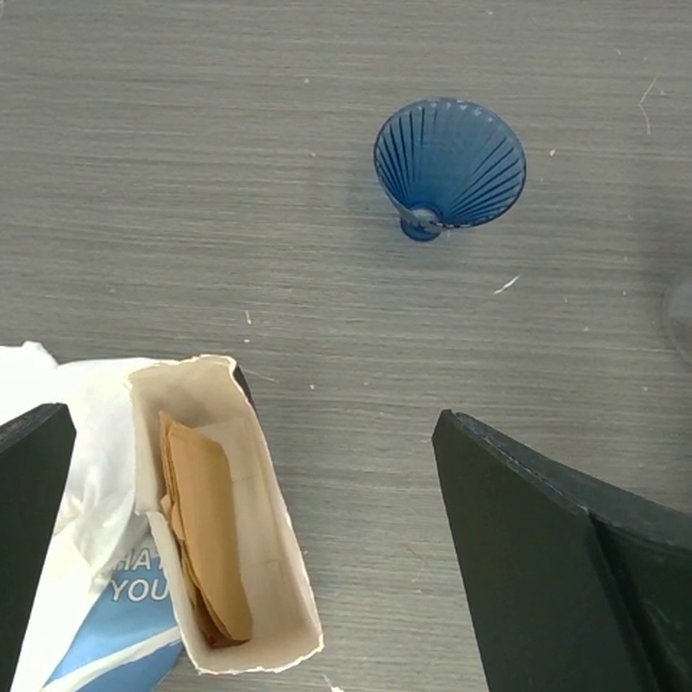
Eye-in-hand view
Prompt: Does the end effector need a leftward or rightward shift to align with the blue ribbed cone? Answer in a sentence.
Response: Relative to my fingers, the blue ribbed cone is on my right.

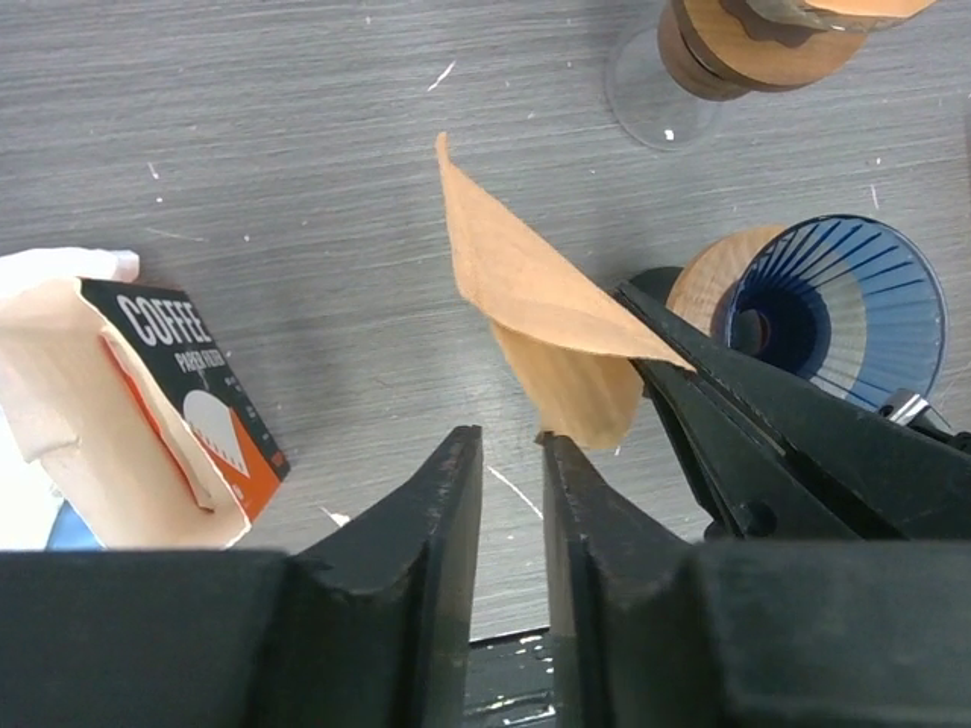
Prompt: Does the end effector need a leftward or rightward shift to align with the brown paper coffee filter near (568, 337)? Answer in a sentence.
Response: Relative to my fingers, the brown paper coffee filter near (568, 337) is on my right.

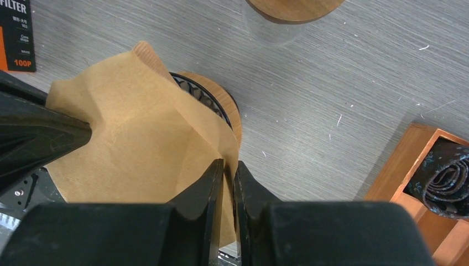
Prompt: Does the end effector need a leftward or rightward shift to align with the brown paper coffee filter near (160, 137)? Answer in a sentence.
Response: Relative to my fingers, the brown paper coffee filter is on my left.

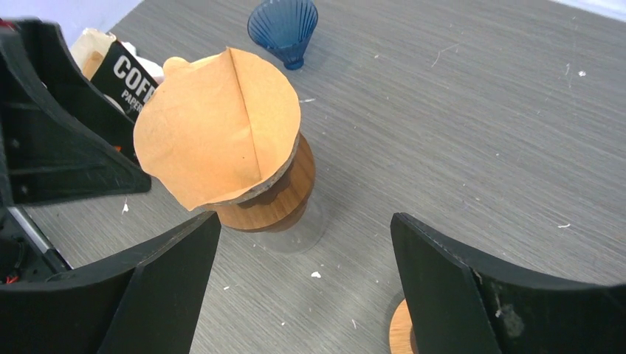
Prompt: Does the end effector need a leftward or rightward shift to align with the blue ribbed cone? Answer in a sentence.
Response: Relative to my fingers, the blue ribbed cone is on my left.

